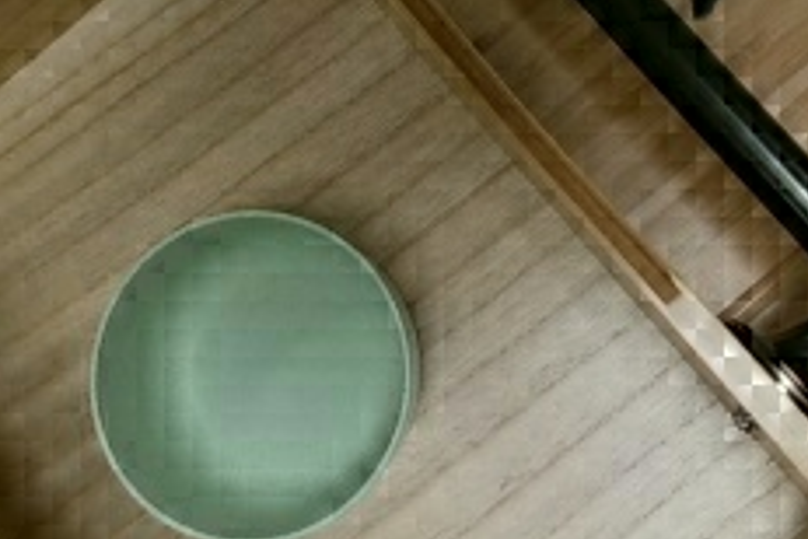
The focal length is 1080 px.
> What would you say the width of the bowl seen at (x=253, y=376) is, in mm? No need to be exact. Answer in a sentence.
To fit around the bowl seen at (x=253, y=376), the fingers should spread 117 millimeters.
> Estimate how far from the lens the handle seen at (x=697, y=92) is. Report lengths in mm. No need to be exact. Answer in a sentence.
From where the picture was taken, the handle seen at (x=697, y=92) is about 361 millimeters away.
